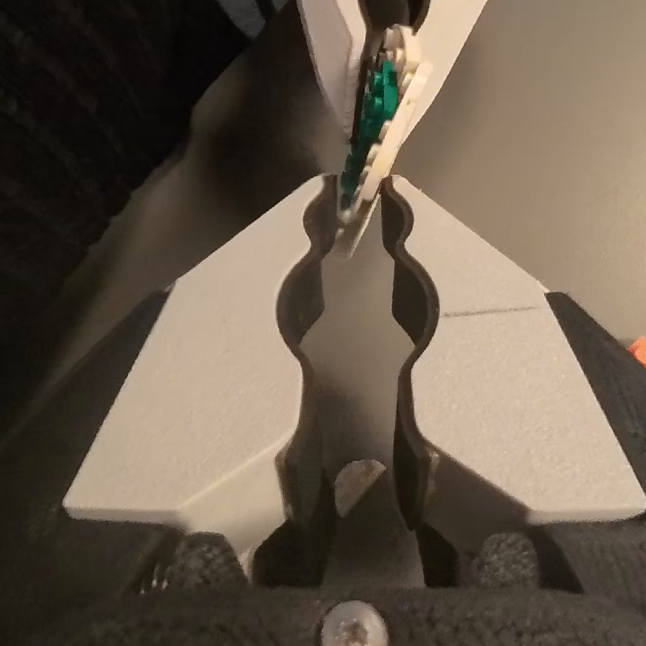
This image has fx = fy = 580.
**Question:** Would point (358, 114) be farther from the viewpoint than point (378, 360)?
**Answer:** Nope.

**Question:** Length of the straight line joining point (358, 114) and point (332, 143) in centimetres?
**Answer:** About 6.3 cm.

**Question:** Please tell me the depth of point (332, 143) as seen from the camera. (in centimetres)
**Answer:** About 20.6 cm.

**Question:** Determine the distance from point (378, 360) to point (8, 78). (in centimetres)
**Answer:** About 12.0 cm.

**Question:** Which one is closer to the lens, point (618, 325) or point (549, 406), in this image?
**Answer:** Point (549, 406).

